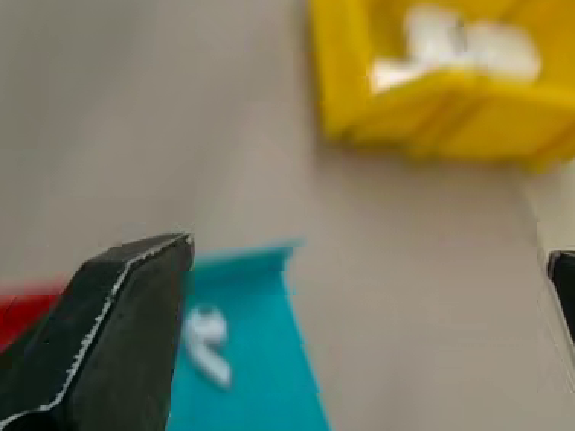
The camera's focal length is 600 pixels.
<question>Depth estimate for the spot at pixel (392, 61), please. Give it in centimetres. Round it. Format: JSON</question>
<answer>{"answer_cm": 33}</answer>
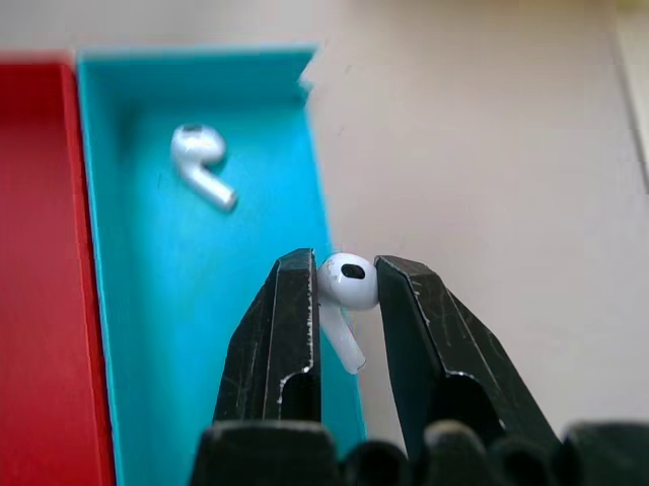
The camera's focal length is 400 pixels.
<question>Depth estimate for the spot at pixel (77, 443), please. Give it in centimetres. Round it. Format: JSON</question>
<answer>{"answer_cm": 12}</answer>
